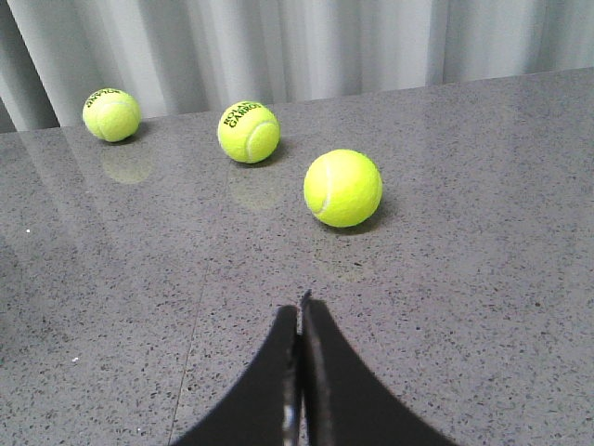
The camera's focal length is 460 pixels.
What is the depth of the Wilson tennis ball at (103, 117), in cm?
56.0
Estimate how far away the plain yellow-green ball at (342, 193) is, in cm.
38.9
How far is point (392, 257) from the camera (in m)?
0.36
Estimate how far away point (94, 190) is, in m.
0.50
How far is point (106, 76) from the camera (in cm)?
66.0
